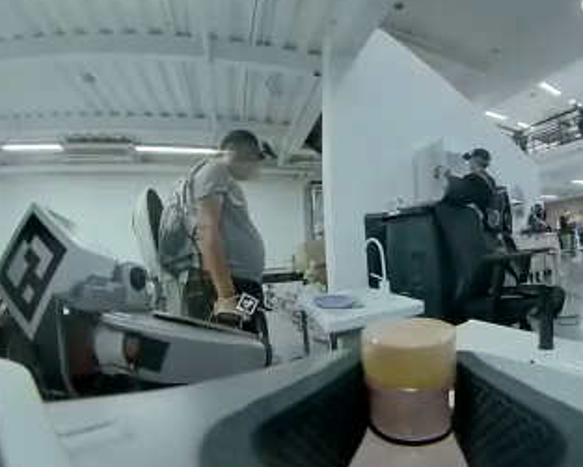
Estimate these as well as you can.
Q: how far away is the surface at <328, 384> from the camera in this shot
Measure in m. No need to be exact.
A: About 0.08 m.
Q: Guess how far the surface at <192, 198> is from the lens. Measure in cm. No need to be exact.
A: Roughly 133 cm.
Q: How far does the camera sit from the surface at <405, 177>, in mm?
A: Somewhere near 2785 mm.
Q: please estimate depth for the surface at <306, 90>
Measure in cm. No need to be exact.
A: It's about 288 cm away.
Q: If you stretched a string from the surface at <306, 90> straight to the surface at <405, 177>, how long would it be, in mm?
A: approx 1421 mm
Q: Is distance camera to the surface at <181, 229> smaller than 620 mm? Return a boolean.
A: false
